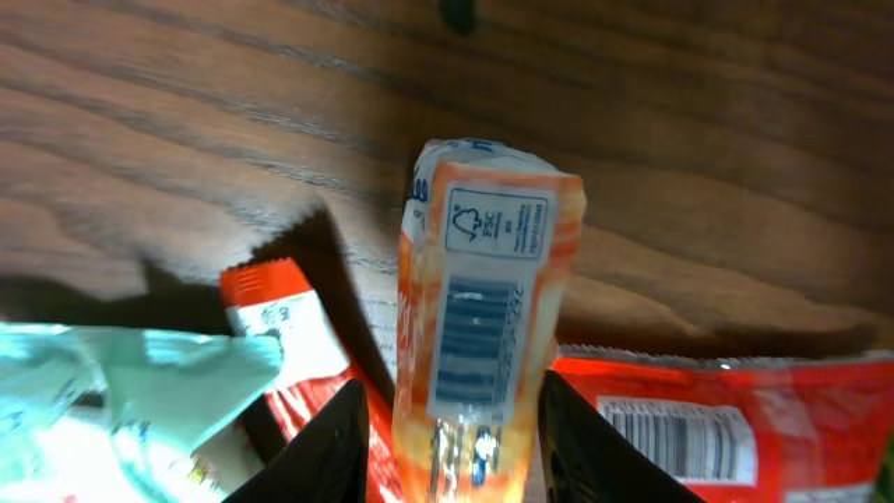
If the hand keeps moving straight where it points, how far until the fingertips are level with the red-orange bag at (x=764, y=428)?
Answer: 24 mm
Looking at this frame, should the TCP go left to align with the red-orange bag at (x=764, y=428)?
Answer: No
